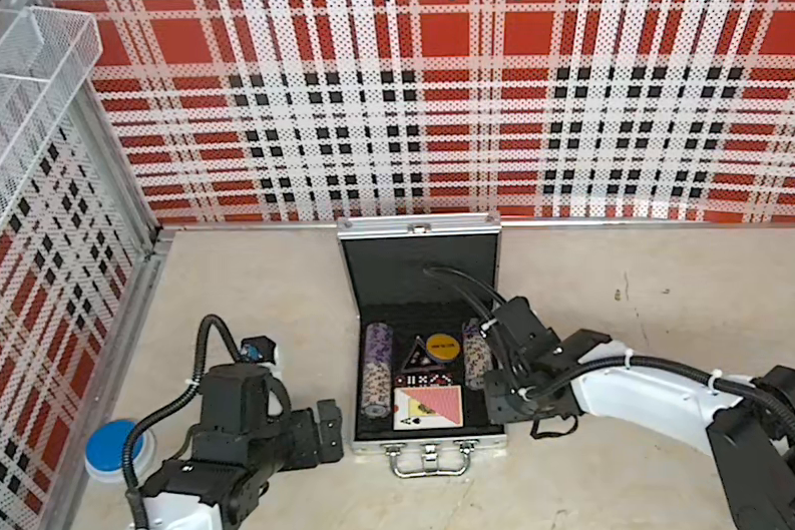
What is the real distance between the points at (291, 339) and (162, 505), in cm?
52.7
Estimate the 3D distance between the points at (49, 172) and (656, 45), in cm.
85.6
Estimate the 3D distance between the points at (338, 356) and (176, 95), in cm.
44.8
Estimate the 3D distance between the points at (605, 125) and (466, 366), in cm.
44.0
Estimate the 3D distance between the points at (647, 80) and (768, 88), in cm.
17.9
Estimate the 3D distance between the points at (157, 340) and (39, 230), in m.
0.23
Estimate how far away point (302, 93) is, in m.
1.08
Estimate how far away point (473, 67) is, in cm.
105.3
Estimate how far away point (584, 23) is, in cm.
99.8
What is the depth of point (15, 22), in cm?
86.6
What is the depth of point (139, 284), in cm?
121.1
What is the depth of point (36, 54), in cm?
91.0
